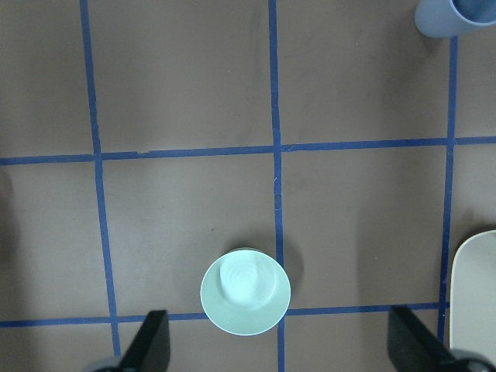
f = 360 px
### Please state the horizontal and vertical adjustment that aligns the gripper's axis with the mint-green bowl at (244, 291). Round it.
left 2 cm / down 13 cm

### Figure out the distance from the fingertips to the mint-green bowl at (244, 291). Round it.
37 cm

